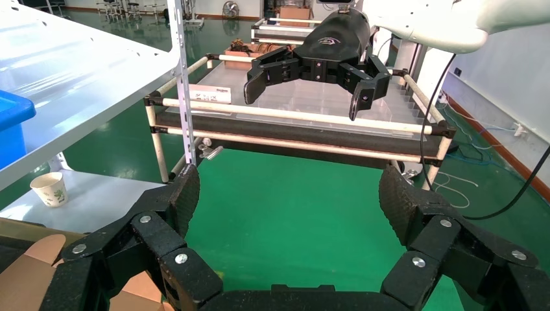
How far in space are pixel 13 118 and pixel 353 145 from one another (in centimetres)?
85.3

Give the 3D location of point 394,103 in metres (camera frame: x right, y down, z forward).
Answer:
(0.518, -0.244, 1.232)

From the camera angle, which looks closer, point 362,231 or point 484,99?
point 362,231

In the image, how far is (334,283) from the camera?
49.6 centimetres

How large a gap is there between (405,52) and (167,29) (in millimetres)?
3805

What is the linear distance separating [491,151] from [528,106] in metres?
0.439

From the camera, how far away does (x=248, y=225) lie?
59.8 cm

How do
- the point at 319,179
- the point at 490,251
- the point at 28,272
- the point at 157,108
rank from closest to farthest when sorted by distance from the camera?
the point at 490,251 < the point at 28,272 < the point at 319,179 < the point at 157,108

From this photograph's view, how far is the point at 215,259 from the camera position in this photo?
0.524 meters

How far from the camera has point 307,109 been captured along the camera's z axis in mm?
1168

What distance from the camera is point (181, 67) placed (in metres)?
0.643

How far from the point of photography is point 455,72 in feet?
9.470

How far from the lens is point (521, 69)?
2071 mm

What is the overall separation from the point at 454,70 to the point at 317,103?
247.6cm

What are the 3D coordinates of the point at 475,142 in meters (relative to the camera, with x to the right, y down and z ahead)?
(1.712, -0.144, 2.402)

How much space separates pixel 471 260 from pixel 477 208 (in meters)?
2.020

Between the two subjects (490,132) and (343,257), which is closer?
(343,257)

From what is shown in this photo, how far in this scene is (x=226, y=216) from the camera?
0.615 metres

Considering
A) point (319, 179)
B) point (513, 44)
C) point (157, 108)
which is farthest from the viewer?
point (513, 44)

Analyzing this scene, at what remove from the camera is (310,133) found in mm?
989

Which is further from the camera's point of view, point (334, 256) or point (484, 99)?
point (484, 99)

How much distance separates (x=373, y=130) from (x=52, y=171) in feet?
3.543

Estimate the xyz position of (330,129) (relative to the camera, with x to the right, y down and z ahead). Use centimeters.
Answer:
(19.1, -10.2, 98.8)
